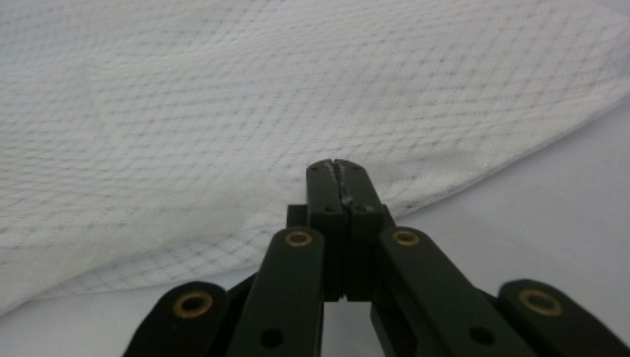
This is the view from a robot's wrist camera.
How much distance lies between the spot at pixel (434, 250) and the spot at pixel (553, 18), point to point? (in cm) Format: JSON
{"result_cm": 14.0}
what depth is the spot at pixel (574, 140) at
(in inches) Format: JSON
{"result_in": 4.9}
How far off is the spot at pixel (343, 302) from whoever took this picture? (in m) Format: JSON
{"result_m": 0.106}
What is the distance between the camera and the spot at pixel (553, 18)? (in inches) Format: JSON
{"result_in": 5.6}
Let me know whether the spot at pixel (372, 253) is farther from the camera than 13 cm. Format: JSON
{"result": false}
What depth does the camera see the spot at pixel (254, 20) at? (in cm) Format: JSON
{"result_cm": 19.4}
